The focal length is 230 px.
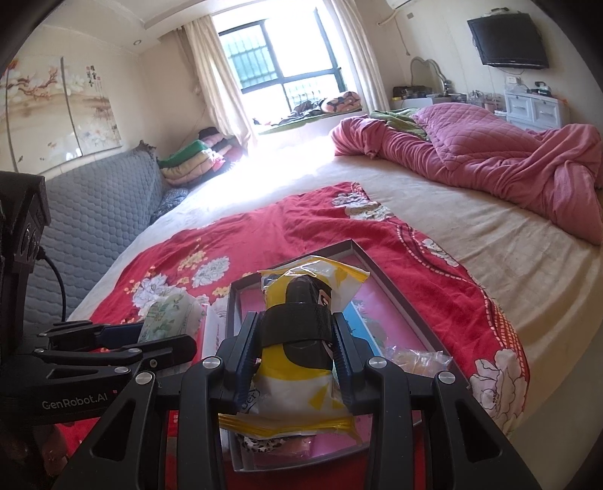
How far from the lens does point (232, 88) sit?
2.07 metres

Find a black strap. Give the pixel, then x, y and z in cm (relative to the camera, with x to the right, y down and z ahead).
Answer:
(298, 324), at (0.1, 2.8, 9.7)

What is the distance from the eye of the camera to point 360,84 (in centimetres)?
229.3

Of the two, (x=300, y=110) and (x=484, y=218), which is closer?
(x=484, y=218)

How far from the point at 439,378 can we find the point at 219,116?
289.9 centimetres

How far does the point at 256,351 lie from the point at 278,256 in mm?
372

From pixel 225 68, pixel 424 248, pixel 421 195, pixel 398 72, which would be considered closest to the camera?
pixel 424 248

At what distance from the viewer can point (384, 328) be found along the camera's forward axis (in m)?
0.26

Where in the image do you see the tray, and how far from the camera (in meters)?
(388,285), 0.290 meters

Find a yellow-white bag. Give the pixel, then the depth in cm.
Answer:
[302, 381], 8.1 cm

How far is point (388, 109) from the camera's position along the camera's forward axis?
238.1 cm

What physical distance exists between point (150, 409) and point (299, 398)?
0.05 meters

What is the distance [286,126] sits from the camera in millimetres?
2606

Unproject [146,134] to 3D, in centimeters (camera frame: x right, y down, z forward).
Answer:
(-161.9, -132.5, 185.2)

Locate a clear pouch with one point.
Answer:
(418, 356)

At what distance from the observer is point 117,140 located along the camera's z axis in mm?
1350

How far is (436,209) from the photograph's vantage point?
0.45 metres

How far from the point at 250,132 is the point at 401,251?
8.319 ft

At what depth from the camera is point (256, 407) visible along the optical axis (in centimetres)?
8.1

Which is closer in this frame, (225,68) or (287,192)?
(287,192)

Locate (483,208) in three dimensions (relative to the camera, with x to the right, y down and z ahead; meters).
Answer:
(0.417, -0.112, 0.389)
